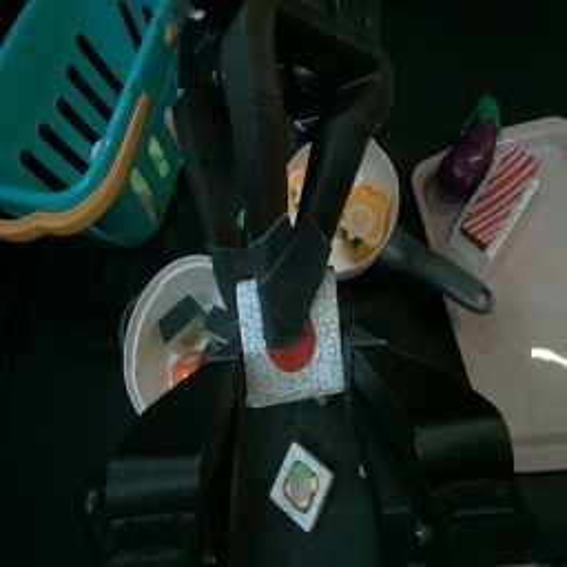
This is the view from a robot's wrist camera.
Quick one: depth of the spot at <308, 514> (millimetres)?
327
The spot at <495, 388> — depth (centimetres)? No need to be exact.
36
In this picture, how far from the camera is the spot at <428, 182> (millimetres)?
466
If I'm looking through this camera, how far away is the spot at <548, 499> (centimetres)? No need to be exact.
32
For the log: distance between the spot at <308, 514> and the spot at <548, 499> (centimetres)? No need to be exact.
22
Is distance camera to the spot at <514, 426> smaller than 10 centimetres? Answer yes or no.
no
